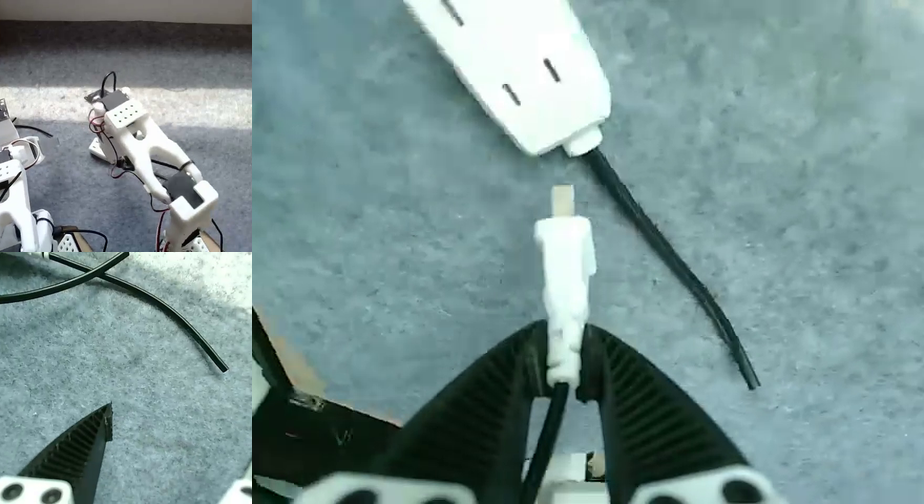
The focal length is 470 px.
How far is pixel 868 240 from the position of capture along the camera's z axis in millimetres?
166

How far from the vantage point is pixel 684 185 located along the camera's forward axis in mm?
153

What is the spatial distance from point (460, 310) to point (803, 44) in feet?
0.485

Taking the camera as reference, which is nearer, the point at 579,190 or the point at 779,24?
the point at 779,24

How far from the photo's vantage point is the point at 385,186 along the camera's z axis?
6.02 inches

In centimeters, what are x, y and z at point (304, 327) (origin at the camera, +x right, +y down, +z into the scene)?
(-11.7, 3.0, 18.9)

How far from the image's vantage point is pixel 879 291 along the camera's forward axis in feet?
0.599

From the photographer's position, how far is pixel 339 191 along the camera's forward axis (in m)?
0.154

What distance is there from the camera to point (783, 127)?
0.461 ft

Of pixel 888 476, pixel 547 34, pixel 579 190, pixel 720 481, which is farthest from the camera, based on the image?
pixel 888 476

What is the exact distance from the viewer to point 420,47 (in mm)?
127

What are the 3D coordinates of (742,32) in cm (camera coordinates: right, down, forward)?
(3.7, -5.8, 12.5)

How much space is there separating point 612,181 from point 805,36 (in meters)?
0.066

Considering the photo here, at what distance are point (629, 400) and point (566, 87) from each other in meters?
0.082

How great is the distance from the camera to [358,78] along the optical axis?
0.132 m

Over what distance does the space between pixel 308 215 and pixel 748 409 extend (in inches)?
7.98

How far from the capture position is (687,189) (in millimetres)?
154

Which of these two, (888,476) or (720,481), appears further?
(888,476)

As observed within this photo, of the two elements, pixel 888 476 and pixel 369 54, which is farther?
pixel 888 476

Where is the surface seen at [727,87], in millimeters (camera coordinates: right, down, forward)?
(36, -46, 133)

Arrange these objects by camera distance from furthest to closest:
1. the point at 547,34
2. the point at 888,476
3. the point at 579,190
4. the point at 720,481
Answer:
the point at 888,476, the point at 579,190, the point at 547,34, the point at 720,481

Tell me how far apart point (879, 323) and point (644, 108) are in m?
0.136

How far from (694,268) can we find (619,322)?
0.127 feet
